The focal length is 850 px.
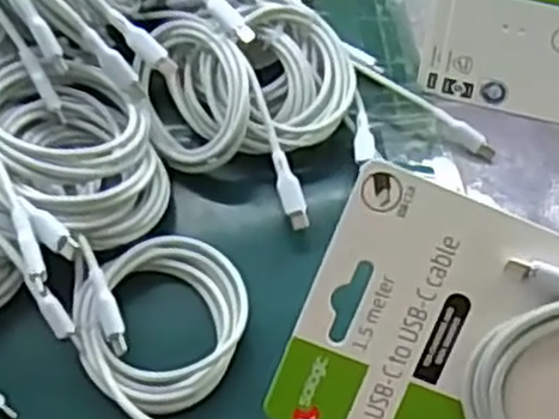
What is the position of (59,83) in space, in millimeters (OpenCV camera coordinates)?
(-113, -66, 463)

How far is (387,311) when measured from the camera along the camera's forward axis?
294 mm

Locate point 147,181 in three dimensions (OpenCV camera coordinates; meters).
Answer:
(-0.065, -0.014, 0.441)

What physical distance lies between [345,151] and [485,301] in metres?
0.18

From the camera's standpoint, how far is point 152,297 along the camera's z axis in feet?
1.44

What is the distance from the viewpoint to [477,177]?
452 mm

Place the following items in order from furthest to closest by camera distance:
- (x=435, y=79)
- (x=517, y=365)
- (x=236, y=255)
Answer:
(x=435, y=79)
(x=236, y=255)
(x=517, y=365)

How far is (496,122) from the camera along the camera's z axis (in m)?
0.47

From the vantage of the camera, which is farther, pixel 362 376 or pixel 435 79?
pixel 435 79

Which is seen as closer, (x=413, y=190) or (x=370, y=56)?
(x=413, y=190)

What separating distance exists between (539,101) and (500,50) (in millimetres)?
37

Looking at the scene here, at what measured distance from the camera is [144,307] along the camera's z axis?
0.44m

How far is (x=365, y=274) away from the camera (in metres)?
0.29

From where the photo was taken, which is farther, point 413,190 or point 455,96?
point 455,96

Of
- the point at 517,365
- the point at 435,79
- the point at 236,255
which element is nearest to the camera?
the point at 517,365

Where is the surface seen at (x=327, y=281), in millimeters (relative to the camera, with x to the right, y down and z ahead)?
(17, 25, 295)

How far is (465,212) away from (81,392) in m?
0.21

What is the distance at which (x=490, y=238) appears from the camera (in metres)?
0.28

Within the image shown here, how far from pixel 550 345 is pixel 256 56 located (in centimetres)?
25.1

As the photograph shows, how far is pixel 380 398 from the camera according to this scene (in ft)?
0.98

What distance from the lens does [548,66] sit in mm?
450

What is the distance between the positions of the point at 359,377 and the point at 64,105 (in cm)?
23.3

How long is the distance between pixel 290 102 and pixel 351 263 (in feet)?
0.61
